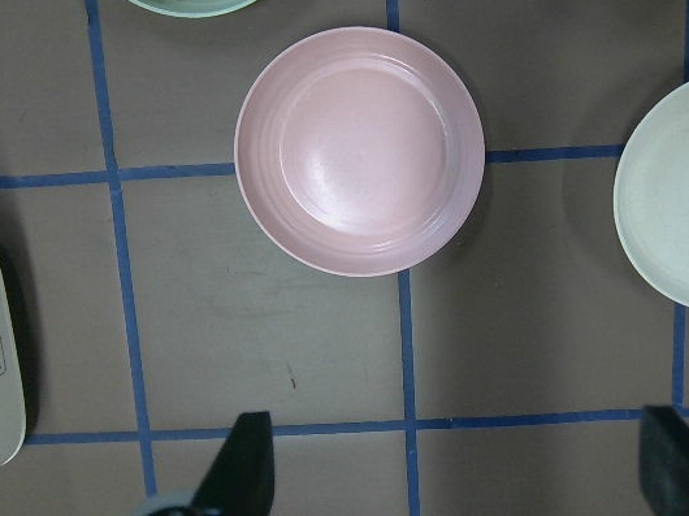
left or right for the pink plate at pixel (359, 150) left
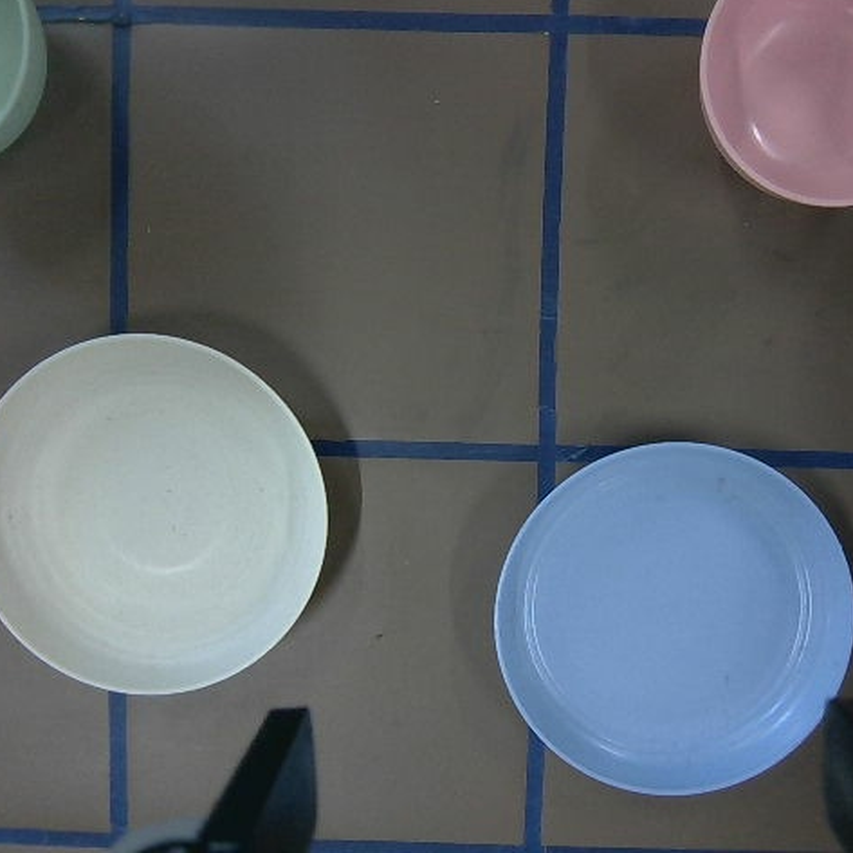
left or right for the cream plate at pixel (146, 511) left
